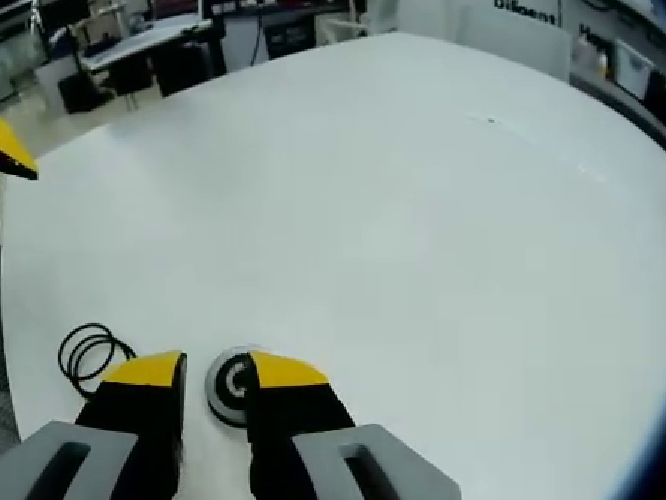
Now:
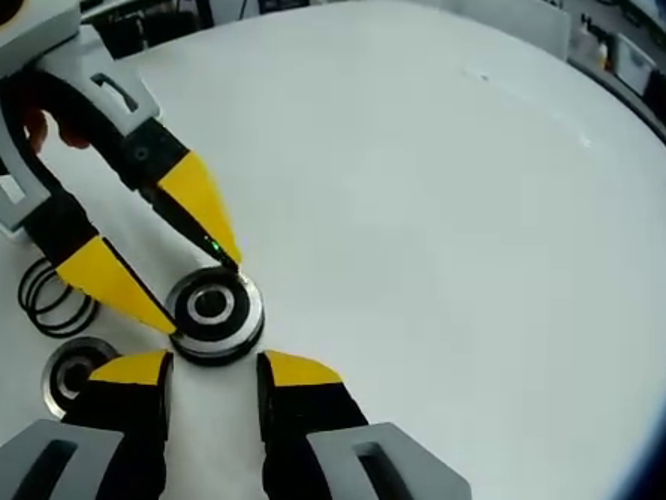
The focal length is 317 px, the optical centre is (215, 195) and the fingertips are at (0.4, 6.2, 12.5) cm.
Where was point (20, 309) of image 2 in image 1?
[62, 375]
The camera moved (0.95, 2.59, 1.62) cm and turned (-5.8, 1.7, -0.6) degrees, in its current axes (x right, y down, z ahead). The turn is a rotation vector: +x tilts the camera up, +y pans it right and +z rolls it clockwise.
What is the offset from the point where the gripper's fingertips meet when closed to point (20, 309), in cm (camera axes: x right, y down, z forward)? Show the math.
Same point in image 1: (62, 375)
Lens distortion: too large to triangulate
Depth by eye ≈ 15.7 cm
Right of the camera ≈ -11.8 cm
Down from the camera ≈ 6.9 cm
From the fingertips = (right, down, depth) - fingertips = (-11.8, 6.9, 15.7) - (0.4, 6.2, 12.5) = (-12.2, 0.7, 3.2) cm
Between the fingers? no
